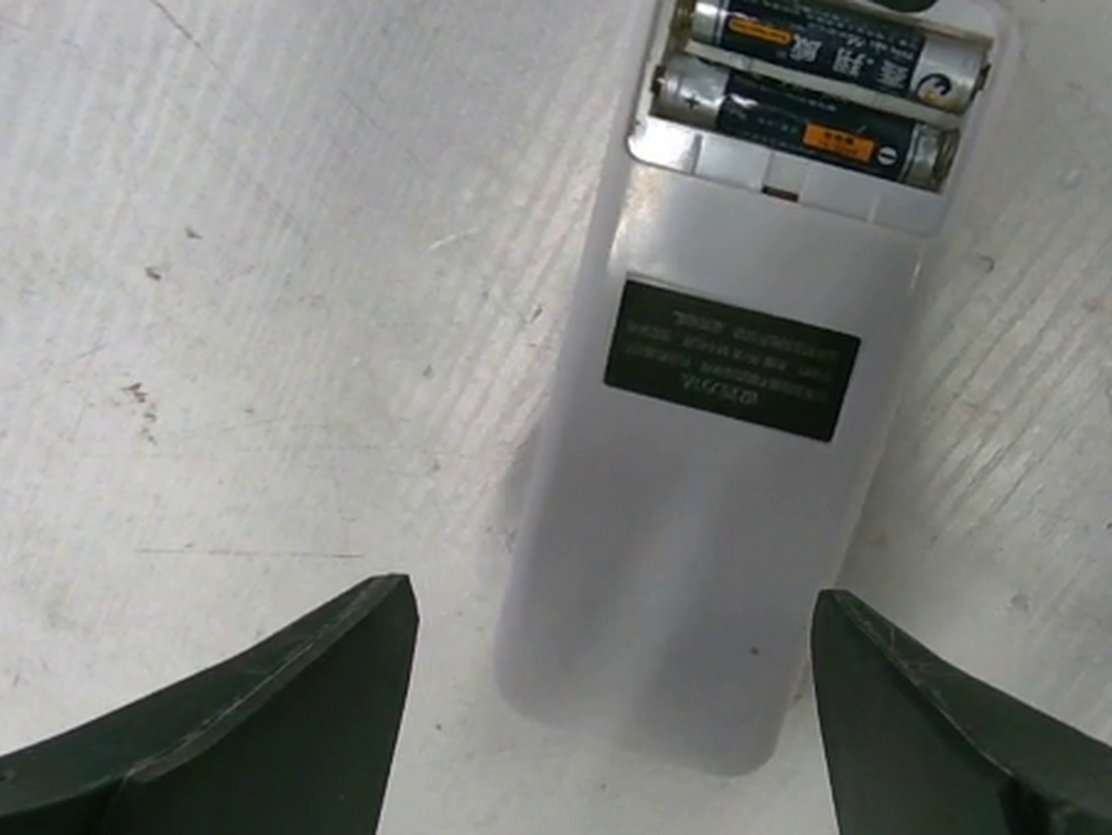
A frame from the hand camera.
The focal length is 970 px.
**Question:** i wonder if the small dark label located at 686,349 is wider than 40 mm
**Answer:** no

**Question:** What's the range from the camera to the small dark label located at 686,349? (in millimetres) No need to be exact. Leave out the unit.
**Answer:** 150

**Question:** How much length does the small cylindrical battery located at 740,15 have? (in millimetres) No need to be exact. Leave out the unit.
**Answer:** 44

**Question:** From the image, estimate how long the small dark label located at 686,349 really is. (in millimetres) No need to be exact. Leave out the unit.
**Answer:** 37

